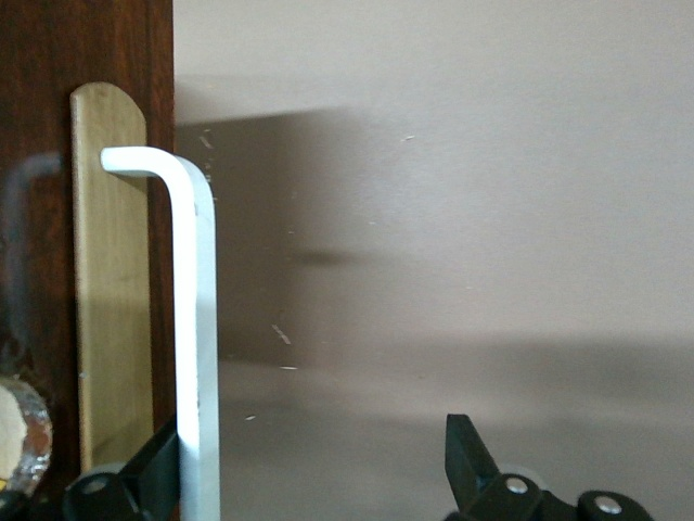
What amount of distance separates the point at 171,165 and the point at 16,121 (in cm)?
4.2

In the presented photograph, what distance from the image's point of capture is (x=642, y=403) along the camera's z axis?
9.11 inches

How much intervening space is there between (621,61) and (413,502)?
28.5cm

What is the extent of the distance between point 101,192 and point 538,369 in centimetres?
23.5

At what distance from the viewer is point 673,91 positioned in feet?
0.73

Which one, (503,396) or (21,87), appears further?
(503,396)

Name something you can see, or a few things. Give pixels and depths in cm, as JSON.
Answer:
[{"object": "white handle", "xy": [195, 325], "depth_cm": 12.2}]

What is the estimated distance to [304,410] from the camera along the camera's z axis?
11.10 inches

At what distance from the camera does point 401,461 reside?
10.51 inches

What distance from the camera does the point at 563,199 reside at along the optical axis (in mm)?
237

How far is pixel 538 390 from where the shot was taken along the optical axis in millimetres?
244

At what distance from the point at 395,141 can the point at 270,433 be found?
8.32 inches

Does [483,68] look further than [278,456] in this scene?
No

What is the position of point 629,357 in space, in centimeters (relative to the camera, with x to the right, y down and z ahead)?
(15.5, 5.1, 23.2)

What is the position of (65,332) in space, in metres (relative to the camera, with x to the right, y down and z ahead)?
(-0.087, 0.021, 0.127)

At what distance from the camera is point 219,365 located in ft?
0.97

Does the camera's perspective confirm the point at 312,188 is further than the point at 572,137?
Yes

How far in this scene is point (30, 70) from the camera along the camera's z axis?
118 millimetres
